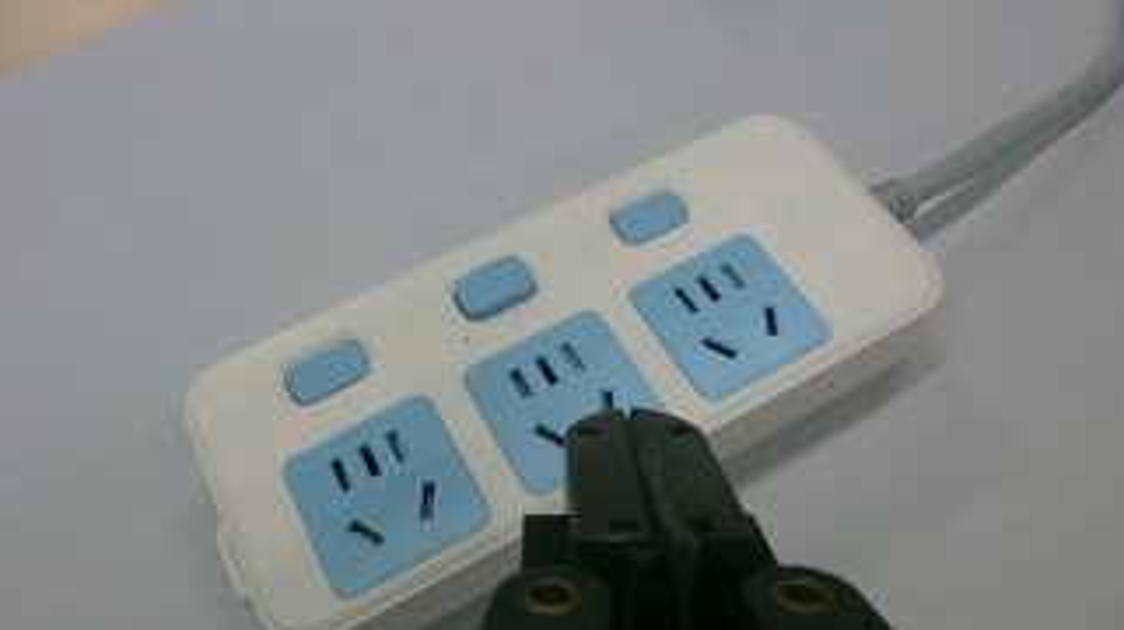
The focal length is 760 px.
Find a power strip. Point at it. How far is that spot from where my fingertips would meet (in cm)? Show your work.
Where the fingertips would meet: at (632, 471), depth ≈ 11.4 cm
Power strip: at (712, 288), depth ≈ 17.4 cm
Ahead = object depth - fingertip depth = 17.4 - 11.4 = 6.0 cm
Right of the fingertips ≈ 2.4 cm
Down from the fingertips ≈ -3.8 cm
Distance = √(ahead² + right² + down²) = √(6.0² + 2.4² + (-3.8)²) = 7.5 cm
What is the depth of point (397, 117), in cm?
24.5
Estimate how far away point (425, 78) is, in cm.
25.2
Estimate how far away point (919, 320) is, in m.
0.17
